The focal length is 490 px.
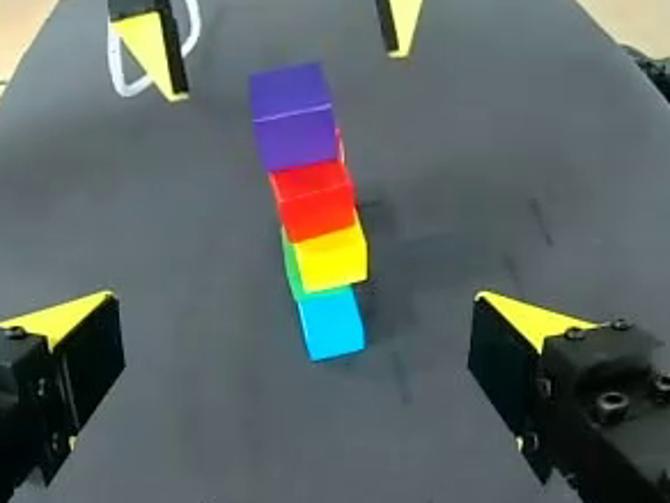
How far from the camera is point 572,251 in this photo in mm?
293

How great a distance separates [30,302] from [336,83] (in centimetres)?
30.8

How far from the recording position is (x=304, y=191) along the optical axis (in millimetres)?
187

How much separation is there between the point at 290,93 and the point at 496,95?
266 millimetres

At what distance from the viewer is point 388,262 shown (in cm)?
30.4

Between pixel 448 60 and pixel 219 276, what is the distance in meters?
0.280

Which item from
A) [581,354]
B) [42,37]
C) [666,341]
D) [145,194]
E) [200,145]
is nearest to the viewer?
[581,354]

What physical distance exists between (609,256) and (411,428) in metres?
0.168

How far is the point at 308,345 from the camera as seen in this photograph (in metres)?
0.263

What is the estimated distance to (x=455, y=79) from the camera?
396mm

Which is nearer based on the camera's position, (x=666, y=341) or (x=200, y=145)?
(x=666, y=341)

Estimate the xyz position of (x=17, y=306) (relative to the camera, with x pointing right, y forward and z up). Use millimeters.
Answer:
(-224, 296, -53)

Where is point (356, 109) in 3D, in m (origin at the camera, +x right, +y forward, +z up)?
(0.018, 0.386, 0.116)

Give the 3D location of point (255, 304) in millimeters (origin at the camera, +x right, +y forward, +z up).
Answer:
(-47, 294, -33)

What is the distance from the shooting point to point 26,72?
0.465 metres

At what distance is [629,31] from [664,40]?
180 millimetres

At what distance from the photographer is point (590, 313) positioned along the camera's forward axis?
0.267m

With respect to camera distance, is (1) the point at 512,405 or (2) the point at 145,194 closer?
(1) the point at 512,405

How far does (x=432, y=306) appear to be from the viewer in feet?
0.933

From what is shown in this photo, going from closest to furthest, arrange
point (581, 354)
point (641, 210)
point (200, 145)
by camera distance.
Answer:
point (581, 354), point (641, 210), point (200, 145)

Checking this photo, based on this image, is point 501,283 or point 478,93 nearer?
point 501,283

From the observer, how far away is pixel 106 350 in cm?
9.9
